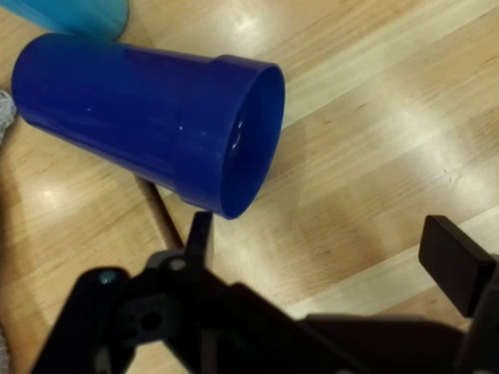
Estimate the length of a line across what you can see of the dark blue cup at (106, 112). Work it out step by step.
Physical size ≈ 16.1 cm
Opposite edges: (13, 94), (276, 145)
Size in the image = sqrt((276 - 13)^2 + (145 - 94)^2) = 268 px
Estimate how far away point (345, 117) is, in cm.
25.0
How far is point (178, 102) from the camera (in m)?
0.182
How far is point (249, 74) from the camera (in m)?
0.180
